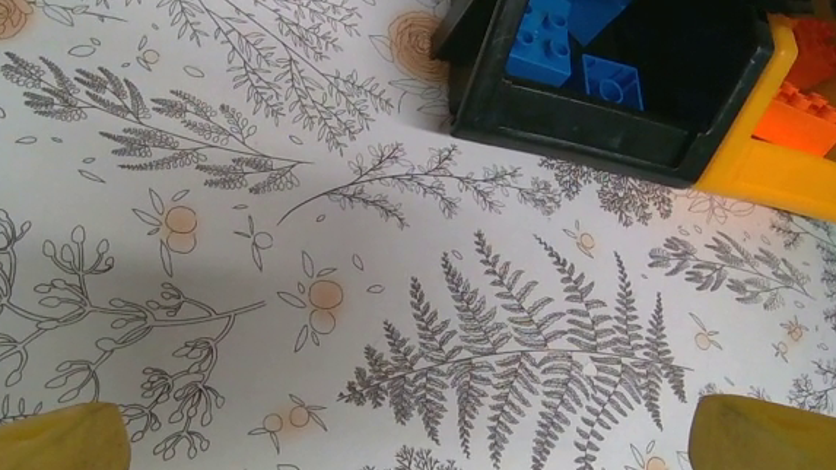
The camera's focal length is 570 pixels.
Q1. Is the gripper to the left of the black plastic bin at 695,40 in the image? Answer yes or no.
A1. yes

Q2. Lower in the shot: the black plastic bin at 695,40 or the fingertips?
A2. the fingertips

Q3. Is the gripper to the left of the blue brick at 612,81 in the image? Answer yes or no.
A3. yes

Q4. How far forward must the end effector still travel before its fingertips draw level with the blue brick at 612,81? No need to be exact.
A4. 20 cm

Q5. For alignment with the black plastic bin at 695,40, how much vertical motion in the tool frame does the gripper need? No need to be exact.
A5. 3 cm up

